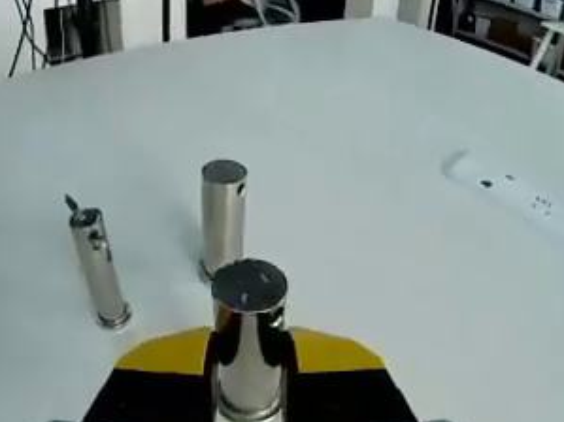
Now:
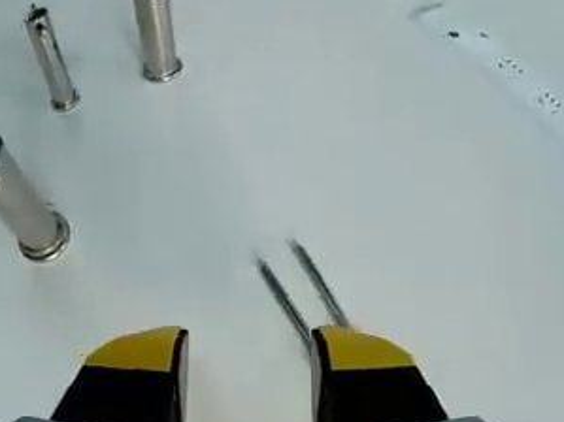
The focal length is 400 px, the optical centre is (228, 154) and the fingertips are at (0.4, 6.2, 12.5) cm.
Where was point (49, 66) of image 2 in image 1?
[99, 280]
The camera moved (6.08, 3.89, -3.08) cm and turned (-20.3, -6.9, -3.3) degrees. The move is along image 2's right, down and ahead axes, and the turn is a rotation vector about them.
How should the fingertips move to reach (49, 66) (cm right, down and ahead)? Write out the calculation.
In image 1: (99, 280)
Lens distortion: too large to triangulate
Depth ≈ 19.7 cm
Right of the camera ≈ -9.7 cm
Down from the camera ≈ -4.8 cm
Offset = (right, down, depth) - fingertips = (-9.7, -4.8, 19.7) - (0.4, 6.2, 12.5) = (-10.1, -11.0, 7.2) cm
If I closed now, would that point be between the fingertips? no
